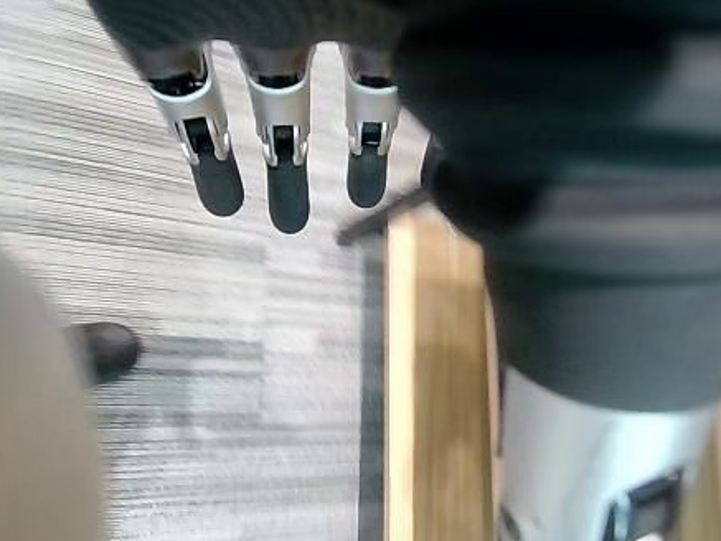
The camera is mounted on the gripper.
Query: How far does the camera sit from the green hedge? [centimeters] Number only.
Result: Not found.
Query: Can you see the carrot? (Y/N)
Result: N.
